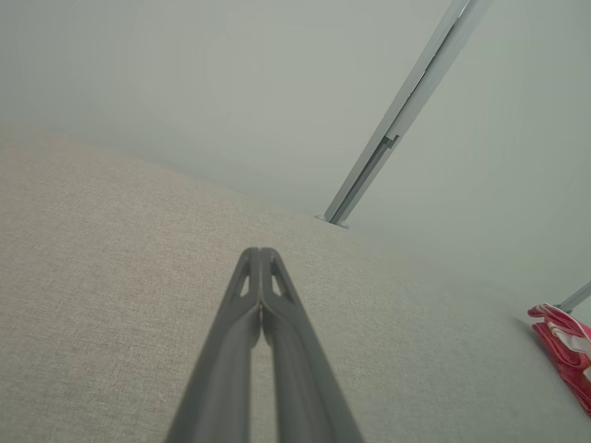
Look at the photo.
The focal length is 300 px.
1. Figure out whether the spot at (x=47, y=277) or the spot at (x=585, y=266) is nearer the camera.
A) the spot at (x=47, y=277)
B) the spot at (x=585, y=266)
A)
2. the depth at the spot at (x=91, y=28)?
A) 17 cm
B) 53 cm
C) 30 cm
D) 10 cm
B)
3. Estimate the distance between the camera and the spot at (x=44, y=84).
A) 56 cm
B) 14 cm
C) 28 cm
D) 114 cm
A)
